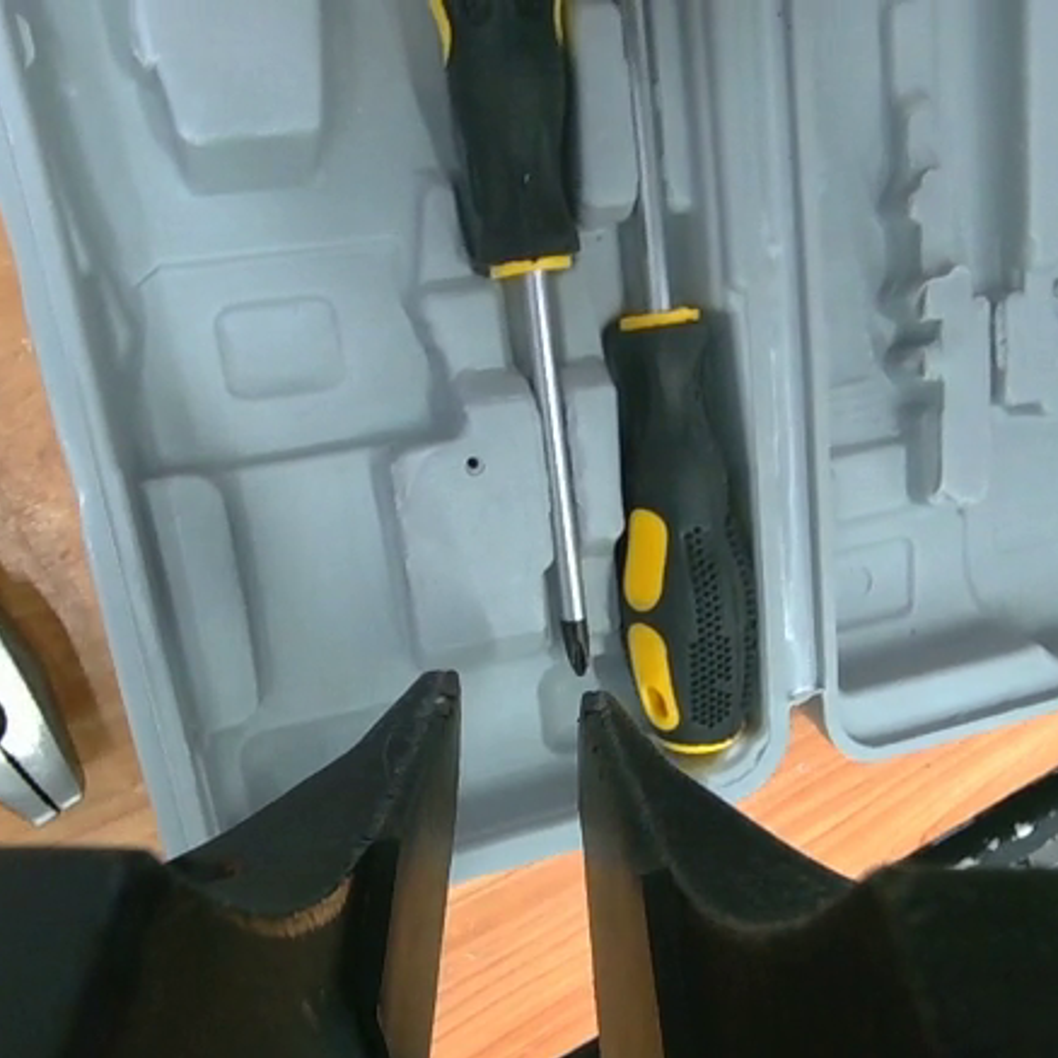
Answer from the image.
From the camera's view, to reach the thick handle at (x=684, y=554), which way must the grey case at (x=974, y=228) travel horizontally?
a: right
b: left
b

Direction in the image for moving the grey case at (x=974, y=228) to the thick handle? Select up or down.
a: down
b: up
a

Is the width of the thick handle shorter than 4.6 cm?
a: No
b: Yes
b

